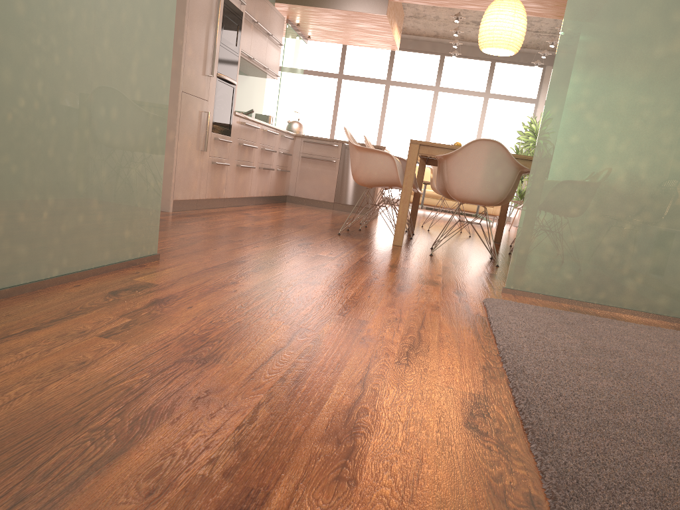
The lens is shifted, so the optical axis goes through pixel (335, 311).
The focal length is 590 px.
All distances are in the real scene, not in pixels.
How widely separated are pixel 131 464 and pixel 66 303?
0.97 m

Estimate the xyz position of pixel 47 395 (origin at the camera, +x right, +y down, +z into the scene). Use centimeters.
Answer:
(-55, 16, 112)

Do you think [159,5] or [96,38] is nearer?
[96,38]

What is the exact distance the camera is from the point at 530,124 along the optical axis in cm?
1042

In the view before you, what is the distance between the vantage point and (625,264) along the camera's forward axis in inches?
118

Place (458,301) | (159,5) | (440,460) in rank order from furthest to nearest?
(458,301), (159,5), (440,460)

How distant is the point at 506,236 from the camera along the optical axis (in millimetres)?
7823

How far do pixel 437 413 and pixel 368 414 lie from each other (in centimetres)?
17

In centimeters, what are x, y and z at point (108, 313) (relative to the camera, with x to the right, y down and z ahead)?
(-66, 1, 169)

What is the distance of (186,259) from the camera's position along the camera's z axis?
2.69 metres

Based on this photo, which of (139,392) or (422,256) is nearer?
(139,392)

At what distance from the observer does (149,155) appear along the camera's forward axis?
2363 mm

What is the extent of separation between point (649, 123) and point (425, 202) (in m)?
7.99

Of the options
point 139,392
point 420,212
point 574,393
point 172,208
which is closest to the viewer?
point 139,392

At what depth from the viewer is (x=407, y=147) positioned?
12.4 m

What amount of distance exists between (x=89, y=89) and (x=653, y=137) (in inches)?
99.8

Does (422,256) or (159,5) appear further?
(422,256)

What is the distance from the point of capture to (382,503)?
3.02ft

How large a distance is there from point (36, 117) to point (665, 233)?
9.20ft

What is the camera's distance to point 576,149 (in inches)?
115

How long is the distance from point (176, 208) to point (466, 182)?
2.26 m

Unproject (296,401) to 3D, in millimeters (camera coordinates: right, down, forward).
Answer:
(-85, 193, 1267)

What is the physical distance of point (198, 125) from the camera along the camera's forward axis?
4.77 meters
